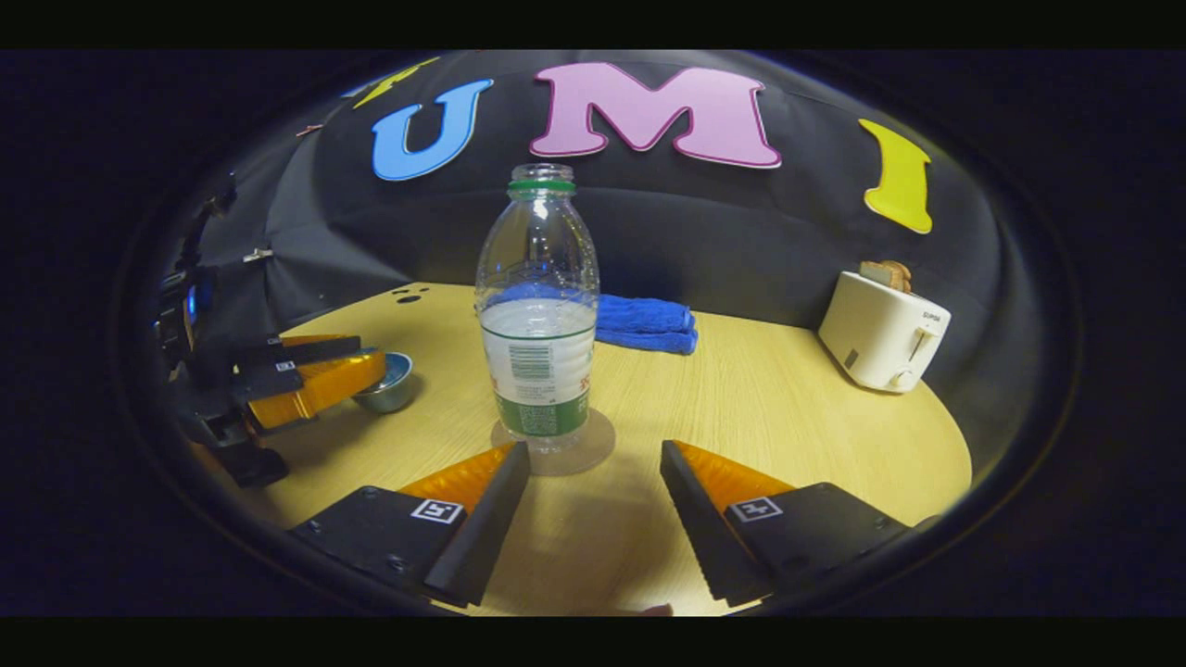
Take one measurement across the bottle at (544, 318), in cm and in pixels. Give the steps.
True size: about 6.2 cm
Edges: (480, 322), (595, 316)
Size in pixels = sqrt((595 - 480)^2 + (322 - 316)^2) = 115 px
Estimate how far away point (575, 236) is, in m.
0.142
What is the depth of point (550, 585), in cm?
11.7
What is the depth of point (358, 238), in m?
0.575
